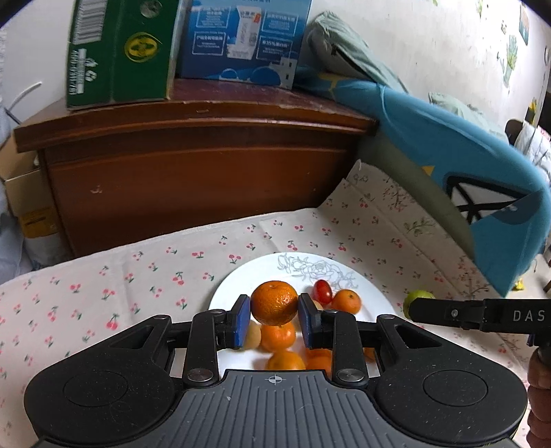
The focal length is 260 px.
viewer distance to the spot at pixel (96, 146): 21.2 centimeters
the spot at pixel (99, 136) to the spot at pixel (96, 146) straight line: 2.0 centimeters
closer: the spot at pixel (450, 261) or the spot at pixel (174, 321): The spot at pixel (174, 321)
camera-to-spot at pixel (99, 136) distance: 19.9 centimeters
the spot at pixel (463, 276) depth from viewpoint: 26.3 centimeters
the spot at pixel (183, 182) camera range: 29.6 centimeters
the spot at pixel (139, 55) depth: 17.1 centimeters
